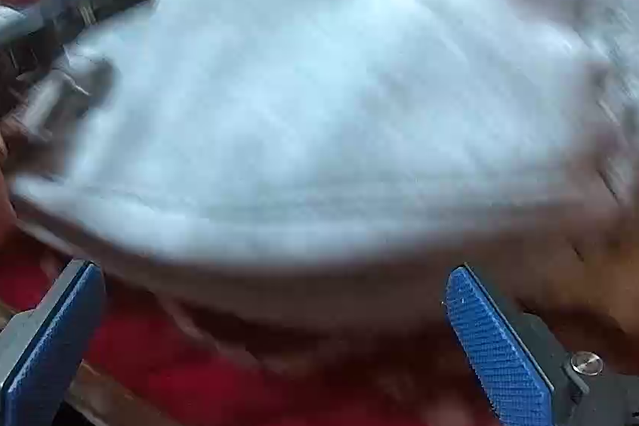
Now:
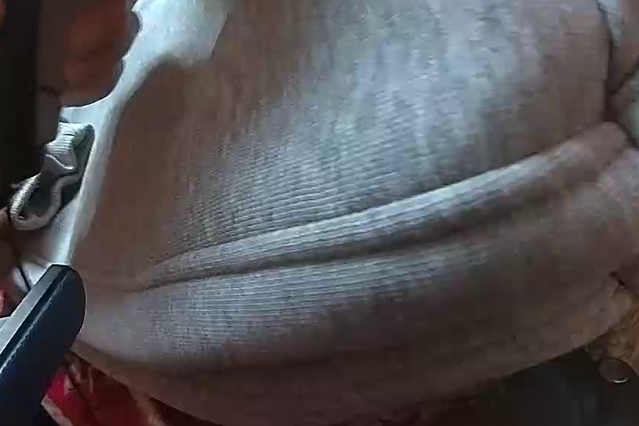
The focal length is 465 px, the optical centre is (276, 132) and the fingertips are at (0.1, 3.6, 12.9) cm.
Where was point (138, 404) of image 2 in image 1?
[168, 312]
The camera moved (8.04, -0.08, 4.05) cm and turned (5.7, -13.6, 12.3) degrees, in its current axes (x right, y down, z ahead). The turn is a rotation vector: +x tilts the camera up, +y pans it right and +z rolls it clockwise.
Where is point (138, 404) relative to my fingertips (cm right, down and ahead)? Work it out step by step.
Match in image 1: (168, 312)
Lens distortion: too large to triangulate
Depth by eye ≈ 17.2 cm
Right of the camera ≈ -6.0 cm
Down from the camera ≈ 11.9 cm
From the fingertips = (right, down, depth) - fingertips = (-6.0, 11.9, 17.2) - (0.1, 3.6, 12.9) = (-6.1, 8.3, 4.3) cm
Between the fingers? no
